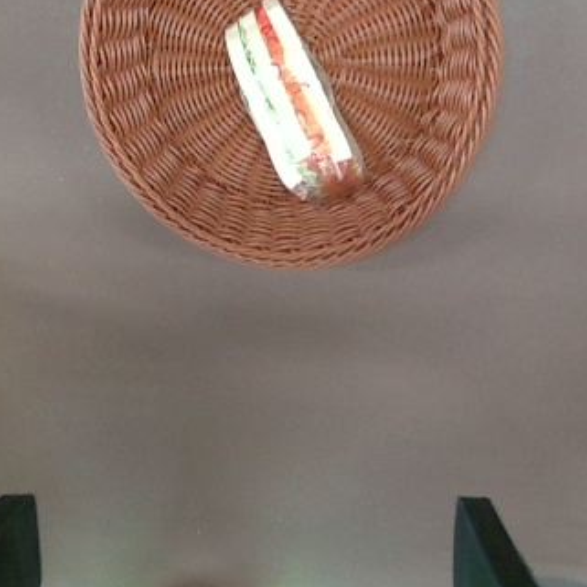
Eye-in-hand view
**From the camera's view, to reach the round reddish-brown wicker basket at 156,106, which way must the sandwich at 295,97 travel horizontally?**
left

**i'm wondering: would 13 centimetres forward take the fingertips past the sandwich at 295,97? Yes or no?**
no

